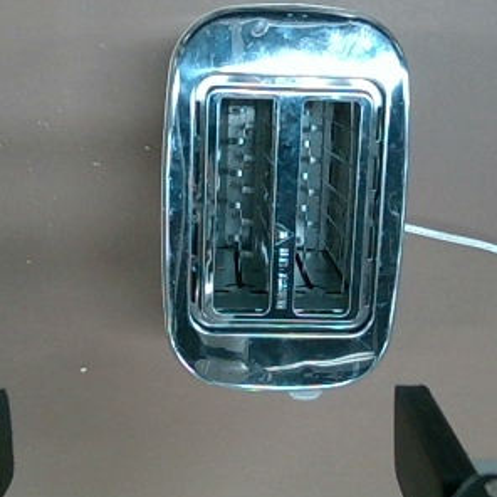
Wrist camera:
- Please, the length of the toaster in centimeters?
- I'd guess 24.8cm.
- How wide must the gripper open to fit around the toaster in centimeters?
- Roughly 15.6cm.
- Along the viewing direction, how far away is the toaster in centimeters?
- I'd say 42.3cm.
